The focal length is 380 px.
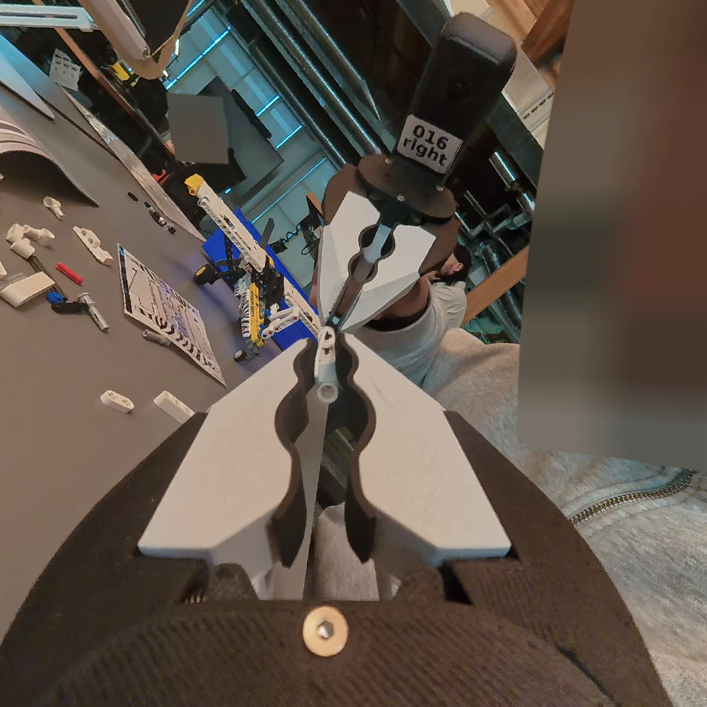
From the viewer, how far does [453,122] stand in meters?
0.246

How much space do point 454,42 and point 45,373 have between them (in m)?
0.257

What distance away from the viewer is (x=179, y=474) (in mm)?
74

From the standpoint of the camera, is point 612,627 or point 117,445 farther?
point 117,445

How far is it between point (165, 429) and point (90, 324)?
0.077 metres

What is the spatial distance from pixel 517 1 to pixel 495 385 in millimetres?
3867

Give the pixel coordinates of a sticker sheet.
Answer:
(164, 308)

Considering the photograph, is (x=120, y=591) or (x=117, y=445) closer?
(x=120, y=591)

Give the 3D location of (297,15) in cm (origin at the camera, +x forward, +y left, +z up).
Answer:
(468.3, 70.3, 396.7)

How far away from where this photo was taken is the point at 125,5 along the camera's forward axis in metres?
0.413

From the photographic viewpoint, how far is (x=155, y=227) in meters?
0.537

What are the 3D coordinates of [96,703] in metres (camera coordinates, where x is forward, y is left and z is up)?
(0.040, 0.030, -0.041)

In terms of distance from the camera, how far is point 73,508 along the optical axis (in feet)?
0.398

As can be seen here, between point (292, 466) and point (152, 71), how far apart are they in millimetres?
625

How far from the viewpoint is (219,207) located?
449 mm

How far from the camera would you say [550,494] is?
247 millimetres

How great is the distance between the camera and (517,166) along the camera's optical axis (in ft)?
10.414
